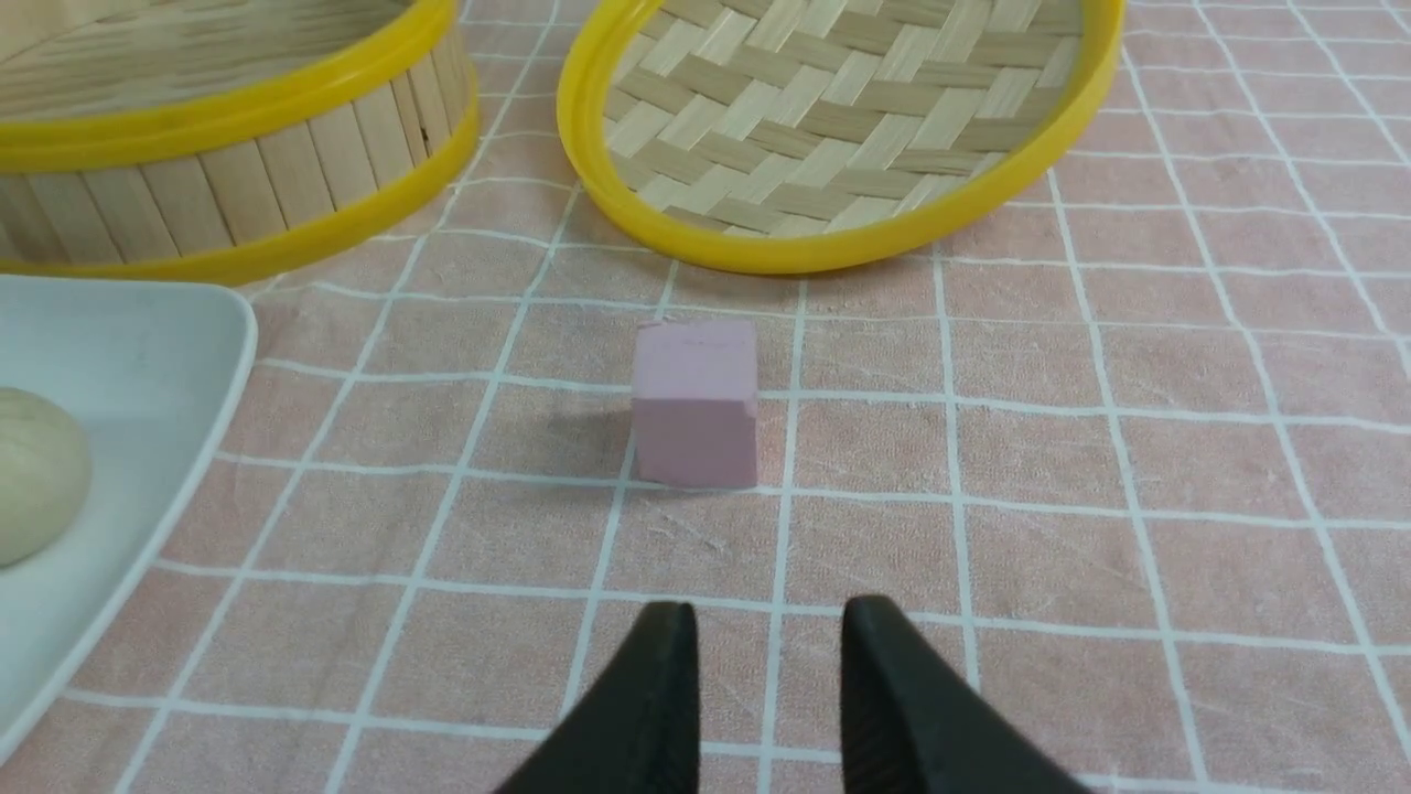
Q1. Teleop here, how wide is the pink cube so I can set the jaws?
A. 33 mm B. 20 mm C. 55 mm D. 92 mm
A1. A

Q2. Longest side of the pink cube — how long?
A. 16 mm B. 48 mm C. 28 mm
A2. B

